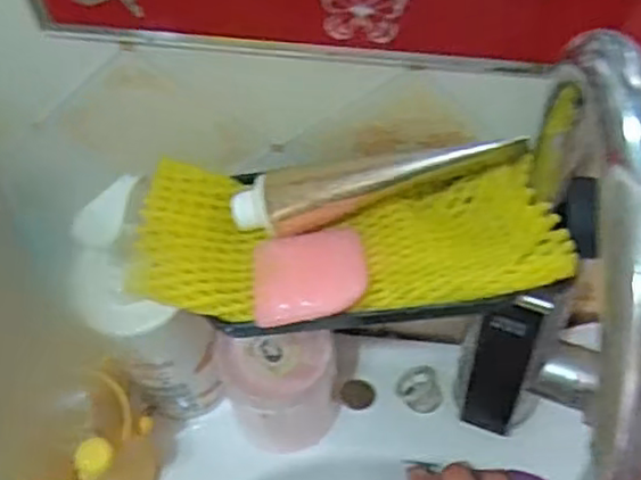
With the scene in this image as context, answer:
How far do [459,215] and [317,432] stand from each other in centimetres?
22.3

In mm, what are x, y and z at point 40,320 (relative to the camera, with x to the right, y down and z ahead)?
(-186, 53, 513)

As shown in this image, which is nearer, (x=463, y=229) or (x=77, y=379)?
(x=463, y=229)

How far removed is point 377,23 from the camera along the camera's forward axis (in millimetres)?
361

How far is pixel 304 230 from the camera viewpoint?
1.374 ft

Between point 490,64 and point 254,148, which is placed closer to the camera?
point 490,64

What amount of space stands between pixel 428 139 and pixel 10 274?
0.909 feet

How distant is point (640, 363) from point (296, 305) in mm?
213

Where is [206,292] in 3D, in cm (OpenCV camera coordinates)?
(-5.9, 2.8, 40.3)

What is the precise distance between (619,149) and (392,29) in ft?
0.540

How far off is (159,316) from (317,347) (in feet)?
0.423

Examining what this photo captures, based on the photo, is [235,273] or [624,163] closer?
[624,163]

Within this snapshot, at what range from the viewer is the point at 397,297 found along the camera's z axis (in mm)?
398

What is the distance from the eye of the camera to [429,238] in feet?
1.344

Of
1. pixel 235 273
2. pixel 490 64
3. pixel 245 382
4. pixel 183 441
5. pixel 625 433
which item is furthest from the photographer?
pixel 183 441

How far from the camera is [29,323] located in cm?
50.7

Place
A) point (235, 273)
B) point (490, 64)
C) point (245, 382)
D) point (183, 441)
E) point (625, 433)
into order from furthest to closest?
point (183, 441) → point (245, 382) → point (235, 273) → point (490, 64) → point (625, 433)

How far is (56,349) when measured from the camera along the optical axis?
0.524 meters

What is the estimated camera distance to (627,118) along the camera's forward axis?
229mm

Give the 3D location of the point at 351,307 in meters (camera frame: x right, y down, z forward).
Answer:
(0.016, 0.035, 0.398)

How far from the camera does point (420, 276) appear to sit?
400mm

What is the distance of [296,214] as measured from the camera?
0.408 meters

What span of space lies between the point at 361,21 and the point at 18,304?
29.2cm
